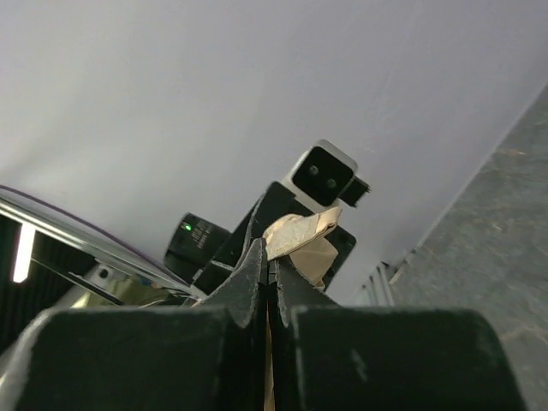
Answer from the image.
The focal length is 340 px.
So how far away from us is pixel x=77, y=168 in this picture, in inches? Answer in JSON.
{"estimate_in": 29.8}
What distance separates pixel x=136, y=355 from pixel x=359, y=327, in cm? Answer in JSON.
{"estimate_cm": 2.2}
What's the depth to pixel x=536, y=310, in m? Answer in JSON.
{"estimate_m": 0.361}
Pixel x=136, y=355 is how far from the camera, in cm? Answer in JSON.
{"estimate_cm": 3.2}
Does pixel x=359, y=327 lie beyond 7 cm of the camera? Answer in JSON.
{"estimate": false}
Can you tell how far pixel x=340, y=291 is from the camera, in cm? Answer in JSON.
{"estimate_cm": 81.1}
